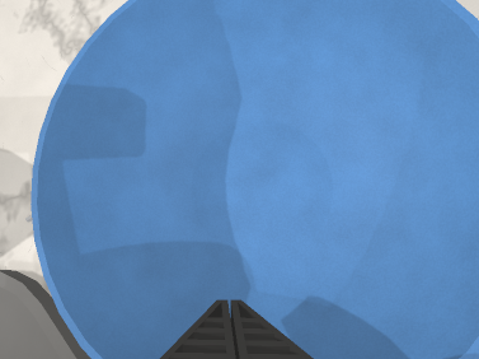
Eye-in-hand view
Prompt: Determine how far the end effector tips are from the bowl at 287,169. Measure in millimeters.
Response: 73 mm

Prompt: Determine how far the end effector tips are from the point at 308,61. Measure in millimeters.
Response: 115 mm

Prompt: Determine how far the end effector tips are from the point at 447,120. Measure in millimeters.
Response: 107 mm

